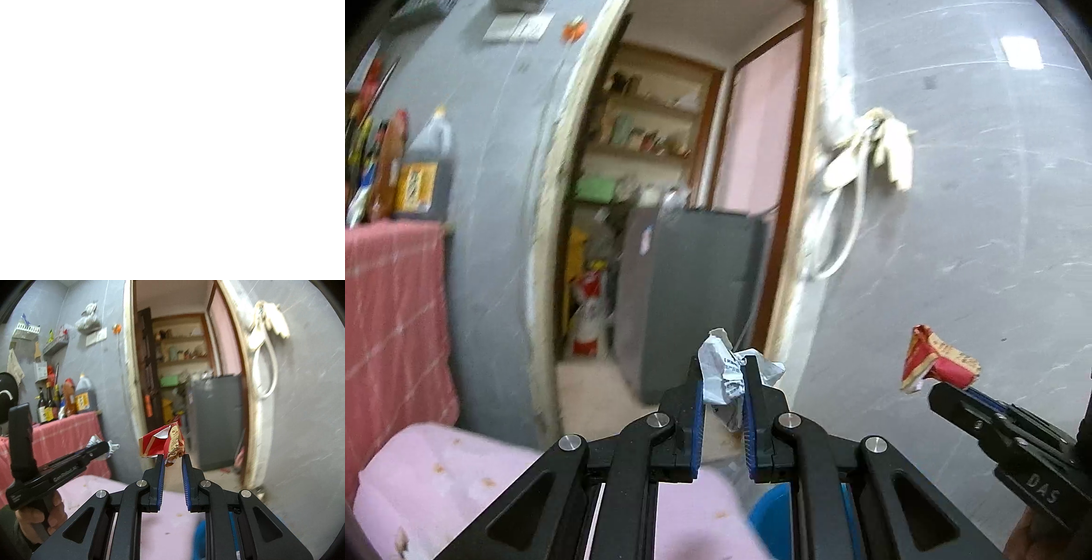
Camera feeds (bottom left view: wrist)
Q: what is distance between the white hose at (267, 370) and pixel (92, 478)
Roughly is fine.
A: Going straight from the white hose at (267, 370) to pixel (92, 478) covers 1.0 m.
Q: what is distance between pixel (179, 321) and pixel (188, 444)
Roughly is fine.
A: Going straight from pixel (179, 321) to pixel (188, 444) covers 1.9 m.
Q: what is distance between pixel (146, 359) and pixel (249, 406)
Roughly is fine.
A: Going straight from pixel (146, 359) to pixel (249, 406) covers 1.3 m.
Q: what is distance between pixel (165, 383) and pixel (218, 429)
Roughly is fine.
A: Going straight from pixel (165, 383) to pixel (218, 429) covers 1.0 m.
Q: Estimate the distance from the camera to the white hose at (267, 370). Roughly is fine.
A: In this image, the depth of the white hose at (267, 370) is roughly 0.6 m.
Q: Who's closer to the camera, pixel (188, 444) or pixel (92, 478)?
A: Between pixel (188, 444) and pixel (92, 478), the one more in the foreground is pixel (92, 478).
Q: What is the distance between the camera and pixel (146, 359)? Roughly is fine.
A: Pixel (146, 359) has a depth from the camera of 1.4 m.
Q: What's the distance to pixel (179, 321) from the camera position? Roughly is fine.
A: Pixel (179, 321) is at a depth of 1.7 m.
